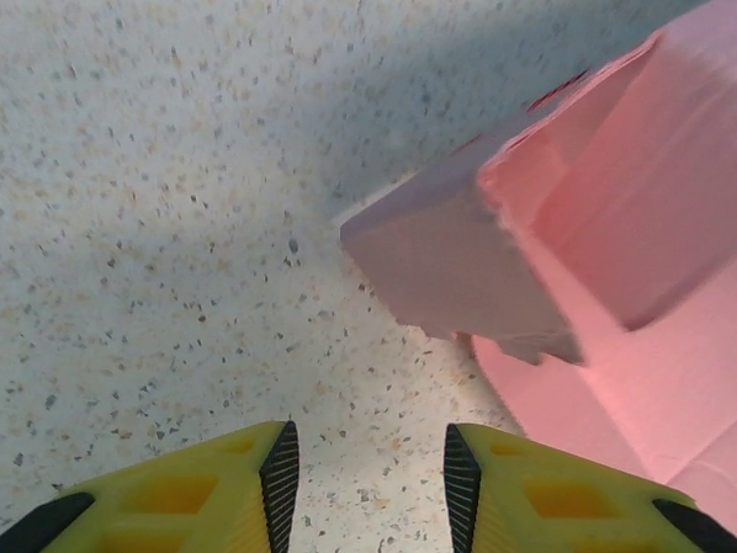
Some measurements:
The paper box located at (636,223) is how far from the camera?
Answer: Estimated at 0.101 metres.
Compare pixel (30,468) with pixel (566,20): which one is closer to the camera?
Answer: Pixel (30,468) is closest.
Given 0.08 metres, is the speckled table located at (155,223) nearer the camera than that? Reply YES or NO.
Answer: NO
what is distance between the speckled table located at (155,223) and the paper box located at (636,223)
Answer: Roughly 0.153 metres.
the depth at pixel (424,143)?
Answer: Its depth is about 0.195 metres.
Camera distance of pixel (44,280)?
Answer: Looks like 0.164 metres.
